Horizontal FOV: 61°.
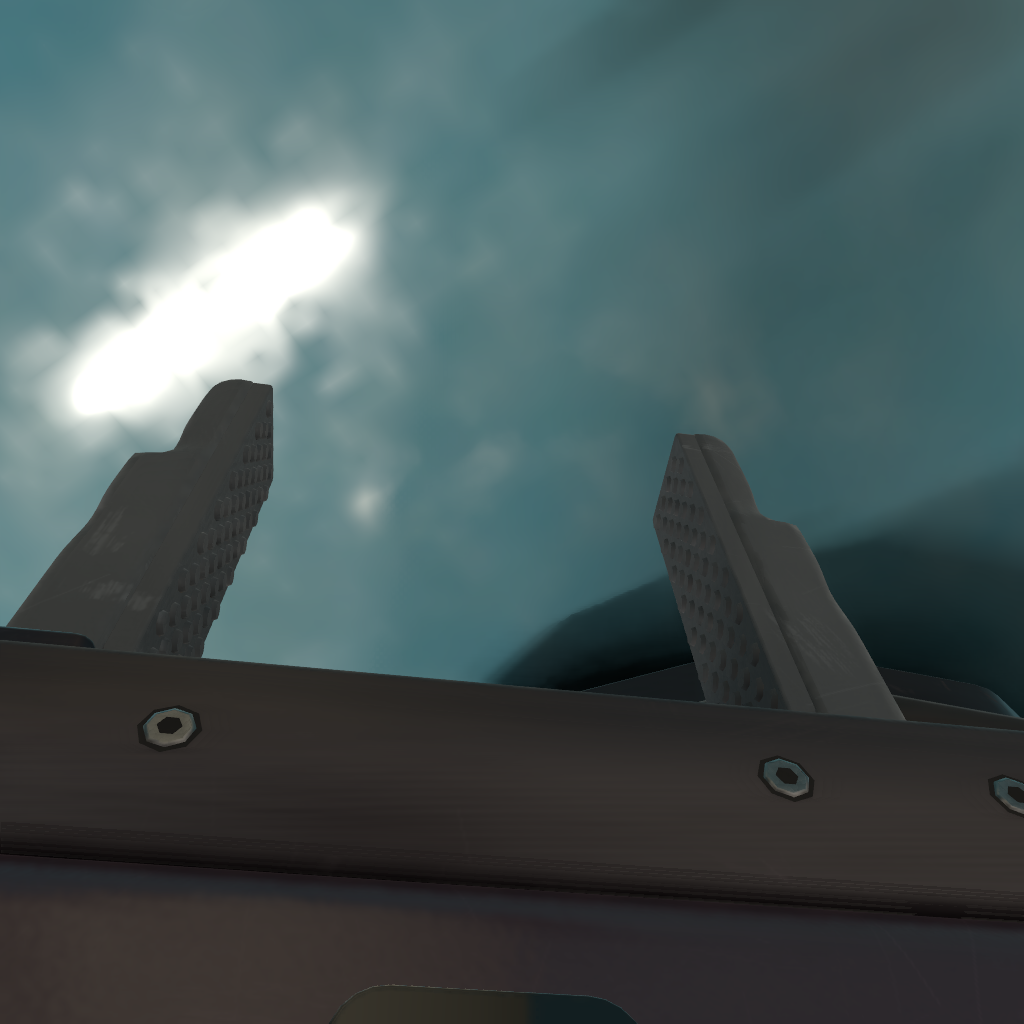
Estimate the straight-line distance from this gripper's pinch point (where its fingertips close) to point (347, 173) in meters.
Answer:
0.259

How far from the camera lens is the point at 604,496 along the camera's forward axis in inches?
17.58

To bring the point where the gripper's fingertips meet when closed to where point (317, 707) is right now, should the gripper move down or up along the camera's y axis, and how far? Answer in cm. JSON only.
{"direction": "down", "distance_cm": 2.7}

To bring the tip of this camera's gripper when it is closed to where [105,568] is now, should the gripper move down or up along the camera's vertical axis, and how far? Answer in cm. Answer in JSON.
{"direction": "down", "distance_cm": 1.7}

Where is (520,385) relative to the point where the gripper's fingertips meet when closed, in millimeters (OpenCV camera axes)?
(11, -50, 256)

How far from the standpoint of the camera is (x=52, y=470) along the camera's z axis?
0.433m

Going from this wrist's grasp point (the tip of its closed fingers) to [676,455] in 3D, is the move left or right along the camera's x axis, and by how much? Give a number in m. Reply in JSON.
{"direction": "right", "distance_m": 0.037}

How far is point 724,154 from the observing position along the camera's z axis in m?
0.375

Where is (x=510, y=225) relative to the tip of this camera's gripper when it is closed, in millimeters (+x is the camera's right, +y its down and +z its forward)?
(7, -116, 223)

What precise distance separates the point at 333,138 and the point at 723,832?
1.193 feet

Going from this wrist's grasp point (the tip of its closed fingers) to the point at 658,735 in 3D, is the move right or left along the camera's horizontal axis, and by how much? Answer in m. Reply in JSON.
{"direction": "right", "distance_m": 0.020}

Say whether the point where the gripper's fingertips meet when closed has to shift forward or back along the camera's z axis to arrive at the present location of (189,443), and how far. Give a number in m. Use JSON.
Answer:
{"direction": "back", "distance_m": 0.031}

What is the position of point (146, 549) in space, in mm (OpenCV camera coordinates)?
(-45, 5, 108)

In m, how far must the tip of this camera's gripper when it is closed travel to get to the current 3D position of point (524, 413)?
0.265

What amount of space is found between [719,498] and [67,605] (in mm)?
95

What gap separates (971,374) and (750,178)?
0.485ft

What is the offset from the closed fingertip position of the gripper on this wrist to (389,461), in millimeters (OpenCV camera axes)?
(-54, -15, 272)

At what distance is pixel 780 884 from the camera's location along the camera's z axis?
0.064 m

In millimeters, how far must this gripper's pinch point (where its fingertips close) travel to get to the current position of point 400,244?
254

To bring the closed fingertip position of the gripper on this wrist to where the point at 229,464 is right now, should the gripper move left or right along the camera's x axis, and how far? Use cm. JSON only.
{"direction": "left", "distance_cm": 3.4}
